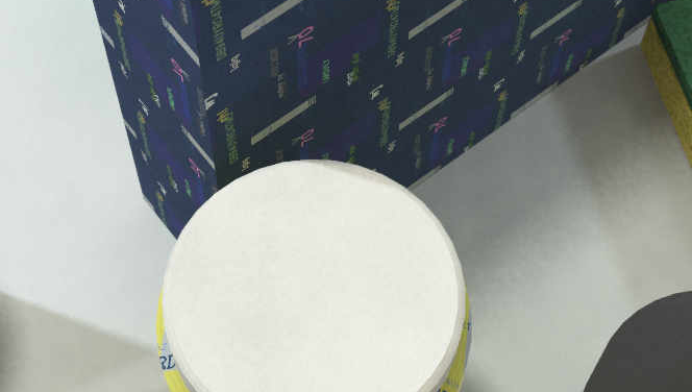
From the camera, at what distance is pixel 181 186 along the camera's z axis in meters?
0.451

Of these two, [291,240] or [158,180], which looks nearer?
[291,240]

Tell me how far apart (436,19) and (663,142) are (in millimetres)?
147

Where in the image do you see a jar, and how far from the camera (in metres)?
[314, 323], 0.357 metres

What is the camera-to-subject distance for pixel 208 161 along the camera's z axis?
0.400m

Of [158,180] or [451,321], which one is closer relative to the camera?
[451,321]

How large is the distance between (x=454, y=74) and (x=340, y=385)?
5.74 inches

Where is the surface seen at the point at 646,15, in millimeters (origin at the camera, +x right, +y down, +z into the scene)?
(112, -67, 547)

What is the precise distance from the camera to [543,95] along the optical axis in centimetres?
53.9

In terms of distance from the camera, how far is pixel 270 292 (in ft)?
1.182

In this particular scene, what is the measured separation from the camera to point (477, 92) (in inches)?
19.31

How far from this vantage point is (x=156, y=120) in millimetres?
425

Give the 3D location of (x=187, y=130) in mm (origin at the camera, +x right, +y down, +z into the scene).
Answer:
(-43, -18, 401)

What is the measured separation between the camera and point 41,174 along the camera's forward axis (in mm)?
524

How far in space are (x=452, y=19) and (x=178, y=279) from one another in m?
0.123

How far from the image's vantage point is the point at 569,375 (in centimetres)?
49.5
